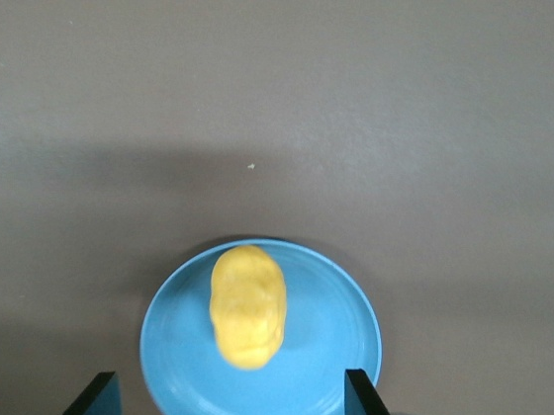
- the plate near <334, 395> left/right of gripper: right
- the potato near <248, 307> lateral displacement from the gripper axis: 6 millimetres right
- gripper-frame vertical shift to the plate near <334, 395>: 96 millimetres down
